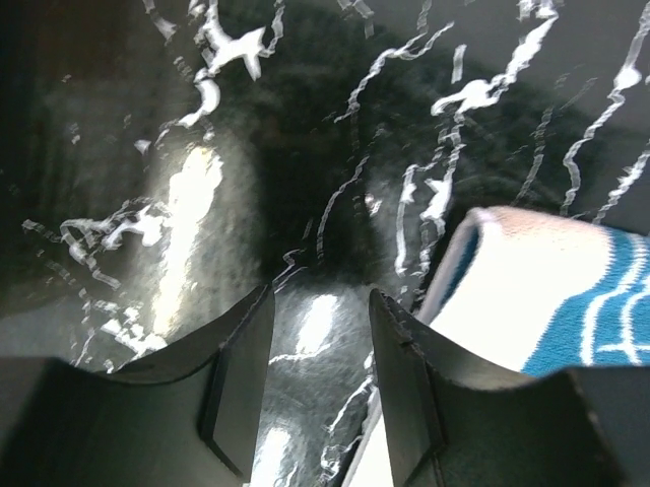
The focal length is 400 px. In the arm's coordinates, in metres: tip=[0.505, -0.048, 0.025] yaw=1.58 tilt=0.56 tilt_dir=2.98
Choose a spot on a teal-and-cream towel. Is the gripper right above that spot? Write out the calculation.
Teal-and-cream towel: pixel (542, 293)
Going straight down, the gripper lands at: (318, 286)
Gap right in the picture ≈ 0.087 m
Gap up in the picture ≈ 0.000 m
Picture right, in the arm's axes = (cos(yaw), sin(yaw)) = (cos(1.58), sin(1.58)) = (-0.009, 1.000)
Picture up, in the arm's axes = (-sin(yaw), cos(yaw)) = (-1.000, -0.009)
Move = gap right × picture right + gap up × picture up = 0.087 × (-0.009, 1.000) + 0.000 × (-1.000, -0.009) = (-0.001, 0.087) m
Target = tip + move = (0.505, -0.048) + (-0.001, 0.087) = (0.504, 0.039) m
Distance to move = √((-0.001)² + 0.087²) = 0.087 m
Lined up (within 0.02 m)? 0.087 ≥ 0.02, so no
